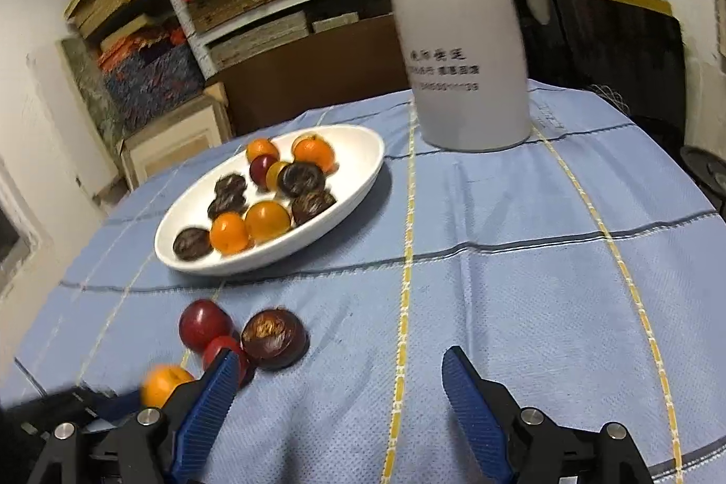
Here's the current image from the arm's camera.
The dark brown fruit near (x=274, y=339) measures 39 mm across.
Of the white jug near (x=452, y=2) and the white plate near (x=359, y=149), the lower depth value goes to the white jug.
